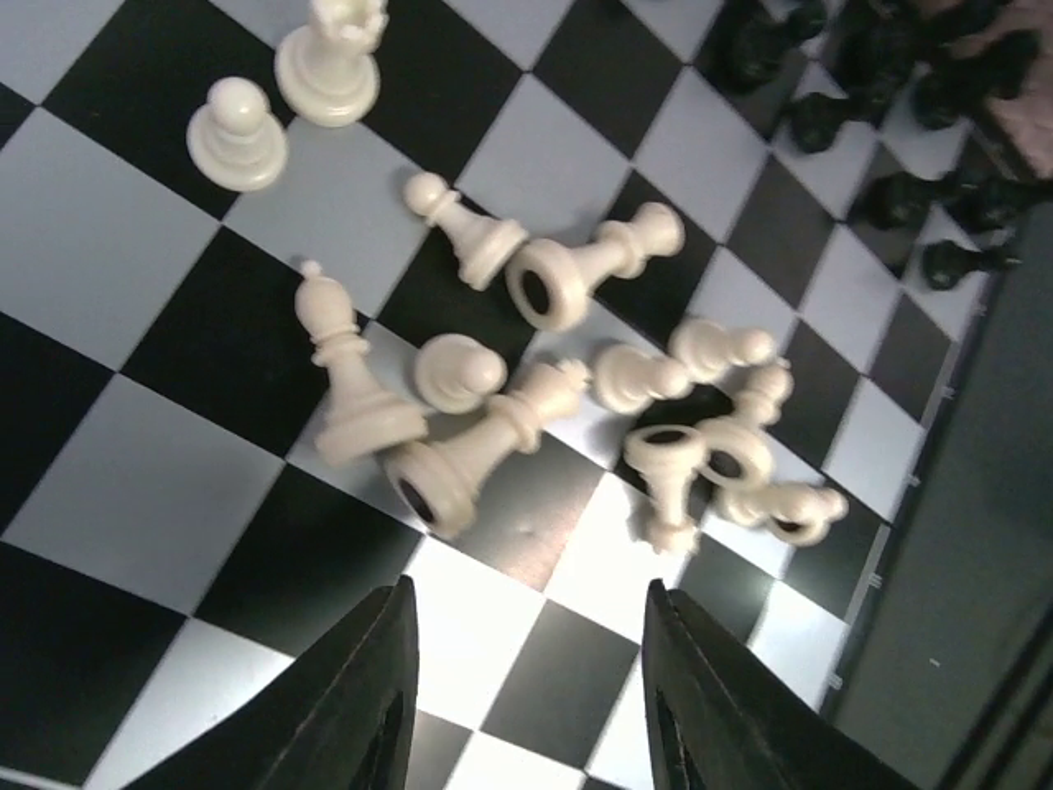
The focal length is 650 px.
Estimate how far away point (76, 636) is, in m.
0.107
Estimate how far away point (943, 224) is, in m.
0.201
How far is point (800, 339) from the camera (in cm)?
17.5
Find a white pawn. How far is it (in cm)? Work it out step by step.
Pixel: (236, 140)
Endpoints: (192, 161), (273, 116)
Apparent span = √((273 - 192)² + (161 - 116)²) = 93 px
Real span ≈ 1.6 cm
Distance = focal length × real span / apparent span = 650 × 1.6 / 93 = 11.2 cm
